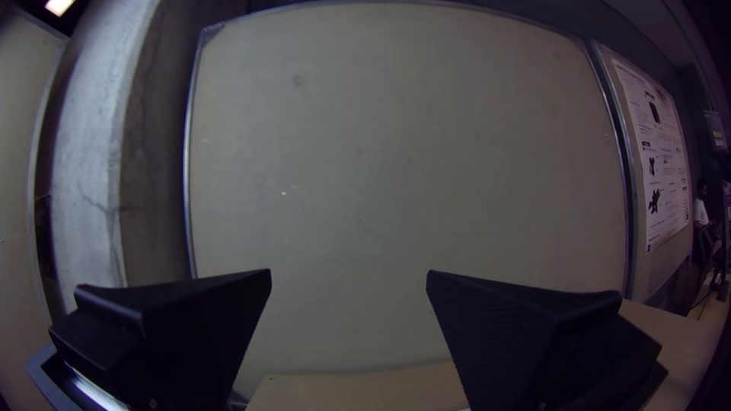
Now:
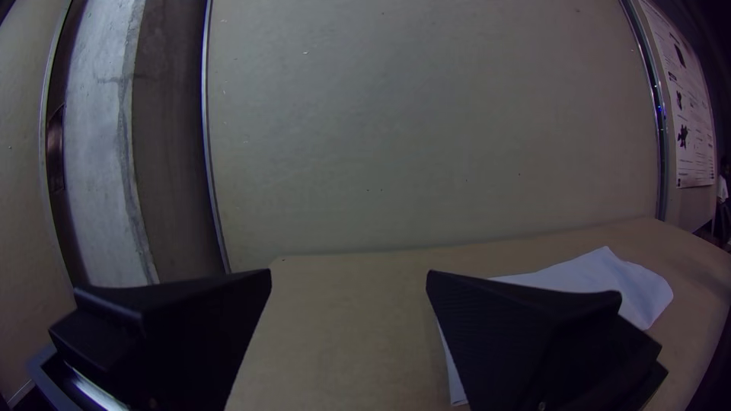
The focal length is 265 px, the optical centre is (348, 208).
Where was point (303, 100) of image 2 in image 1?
[283, 245]
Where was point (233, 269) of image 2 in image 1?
hidden
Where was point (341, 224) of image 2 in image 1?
[321, 351]
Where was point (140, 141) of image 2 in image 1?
[133, 274]
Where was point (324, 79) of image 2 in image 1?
[302, 226]
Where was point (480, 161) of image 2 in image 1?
hidden
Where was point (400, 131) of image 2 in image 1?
[372, 277]
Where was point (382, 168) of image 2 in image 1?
[356, 309]
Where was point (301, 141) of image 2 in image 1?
[282, 282]
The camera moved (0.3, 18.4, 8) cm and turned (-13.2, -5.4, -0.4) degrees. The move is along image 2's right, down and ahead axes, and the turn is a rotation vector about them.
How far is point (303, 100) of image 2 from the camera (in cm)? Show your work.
Same point in image 1: (283, 245)
Lens distortion: too large to triangulate
Estimated depth ≈ 54.5 cm
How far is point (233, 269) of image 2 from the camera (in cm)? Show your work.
Same point in image 1: hidden, so can't triangulate
Estimated depth ≈ 65.6 cm
